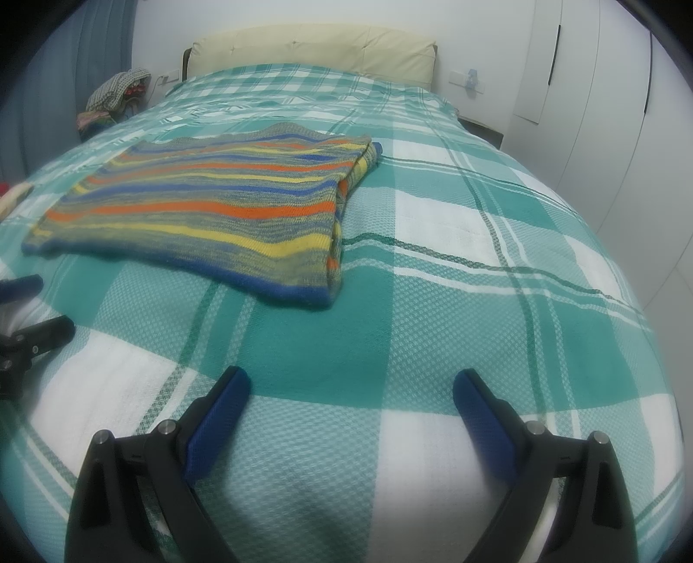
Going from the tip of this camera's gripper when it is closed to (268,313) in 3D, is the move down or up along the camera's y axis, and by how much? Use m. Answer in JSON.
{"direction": "up", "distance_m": 0.029}

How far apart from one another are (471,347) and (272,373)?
86 millimetres

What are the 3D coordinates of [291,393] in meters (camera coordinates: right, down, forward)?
(-0.022, 0.037, 0.096)

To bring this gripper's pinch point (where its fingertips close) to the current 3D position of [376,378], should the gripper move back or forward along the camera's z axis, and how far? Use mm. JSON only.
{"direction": "back", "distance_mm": 30}

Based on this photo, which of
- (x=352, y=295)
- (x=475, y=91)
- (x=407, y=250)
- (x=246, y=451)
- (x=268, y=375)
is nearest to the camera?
(x=246, y=451)

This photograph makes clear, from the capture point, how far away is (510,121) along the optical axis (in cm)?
132.2

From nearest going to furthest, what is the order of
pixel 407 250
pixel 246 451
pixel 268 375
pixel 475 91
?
1. pixel 246 451
2. pixel 268 375
3. pixel 407 250
4. pixel 475 91

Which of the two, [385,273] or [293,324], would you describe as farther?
[385,273]

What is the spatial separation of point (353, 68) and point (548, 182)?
1237mm

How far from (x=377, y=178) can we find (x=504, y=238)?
121mm

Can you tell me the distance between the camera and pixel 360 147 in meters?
0.236

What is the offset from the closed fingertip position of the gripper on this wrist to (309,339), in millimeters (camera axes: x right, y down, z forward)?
(-18, -19, -20)

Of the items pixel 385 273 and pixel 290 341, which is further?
pixel 385 273

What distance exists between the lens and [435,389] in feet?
0.322

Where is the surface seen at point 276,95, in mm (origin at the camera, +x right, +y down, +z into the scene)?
(-328, -906, 912)

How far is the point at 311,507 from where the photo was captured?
0.067 metres

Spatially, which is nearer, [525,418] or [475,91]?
[525,418]

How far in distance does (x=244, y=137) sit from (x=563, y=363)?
15.72 inches

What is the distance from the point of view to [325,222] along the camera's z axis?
0.465 ft

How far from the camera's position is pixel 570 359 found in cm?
10.7

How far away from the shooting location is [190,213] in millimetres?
148

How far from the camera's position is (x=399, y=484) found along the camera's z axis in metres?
0.073

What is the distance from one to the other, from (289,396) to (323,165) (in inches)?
7.33

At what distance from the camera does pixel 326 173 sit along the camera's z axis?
0.630ft

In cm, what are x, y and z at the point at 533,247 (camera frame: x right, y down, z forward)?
(14.7, -4.0, 17.3)

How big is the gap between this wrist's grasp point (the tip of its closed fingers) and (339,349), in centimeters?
2.9

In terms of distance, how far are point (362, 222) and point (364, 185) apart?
0.061m
